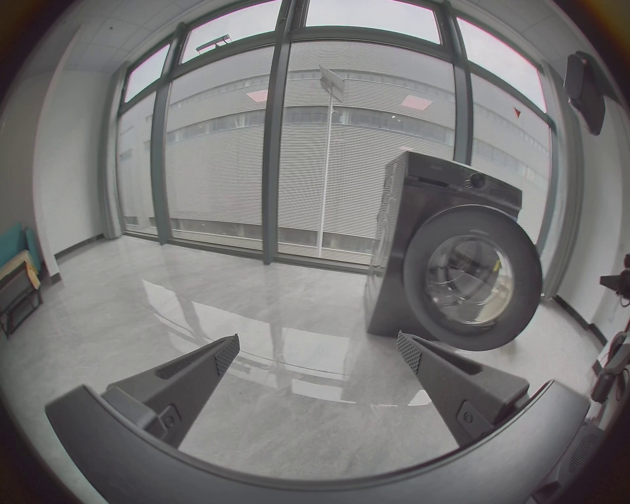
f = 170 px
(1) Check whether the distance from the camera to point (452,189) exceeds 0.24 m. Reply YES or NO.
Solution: YES
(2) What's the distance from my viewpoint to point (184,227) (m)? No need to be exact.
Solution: Around 1.67 m
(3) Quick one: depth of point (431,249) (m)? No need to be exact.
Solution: Around 0.52 m
